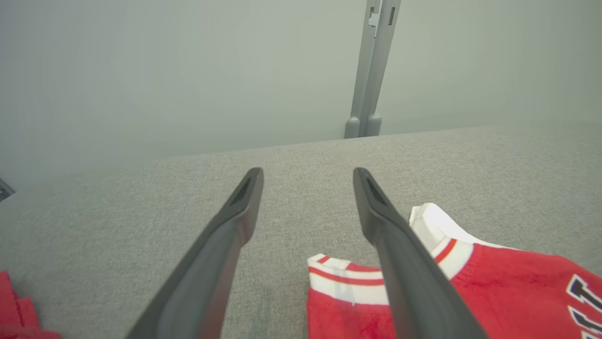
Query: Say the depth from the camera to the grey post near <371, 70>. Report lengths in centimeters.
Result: I'd say 56.7 cm.
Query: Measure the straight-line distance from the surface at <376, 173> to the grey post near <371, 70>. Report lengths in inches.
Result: Looks like 15.1 in.
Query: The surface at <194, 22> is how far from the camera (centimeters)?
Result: 43.7 cm from the camera.
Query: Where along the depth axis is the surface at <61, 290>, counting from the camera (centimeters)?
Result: Its depth is about 17.4 cm.
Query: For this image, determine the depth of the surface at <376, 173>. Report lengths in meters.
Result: 0.281 m from the camera.
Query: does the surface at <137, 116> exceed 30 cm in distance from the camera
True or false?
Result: True.
